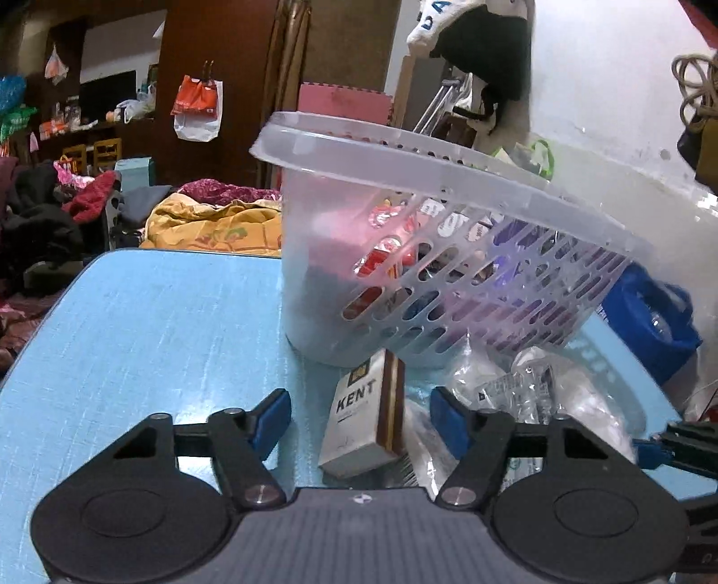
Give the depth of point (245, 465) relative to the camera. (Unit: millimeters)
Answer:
roughly 70 millimeters
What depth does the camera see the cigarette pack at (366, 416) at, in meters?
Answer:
roughly 0.121 meters
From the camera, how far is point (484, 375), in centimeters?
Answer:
roughly 18.7 centimeters
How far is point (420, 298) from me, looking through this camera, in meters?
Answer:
roughly 0.174 meters
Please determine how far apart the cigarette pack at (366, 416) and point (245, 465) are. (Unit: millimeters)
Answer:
roughly 59 millimeters
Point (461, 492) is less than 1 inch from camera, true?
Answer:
no
